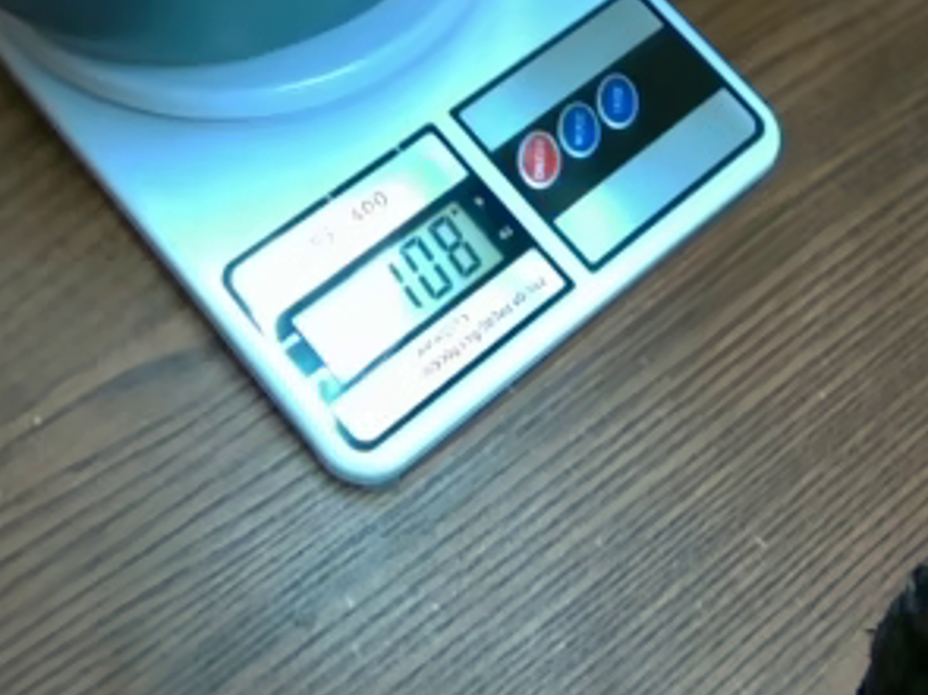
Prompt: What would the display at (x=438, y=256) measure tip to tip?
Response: 5.1 cm.

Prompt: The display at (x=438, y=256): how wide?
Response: 2.1 cm.

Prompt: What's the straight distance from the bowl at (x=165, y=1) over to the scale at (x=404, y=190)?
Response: 7.9 cm.

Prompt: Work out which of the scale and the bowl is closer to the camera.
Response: The bowl.

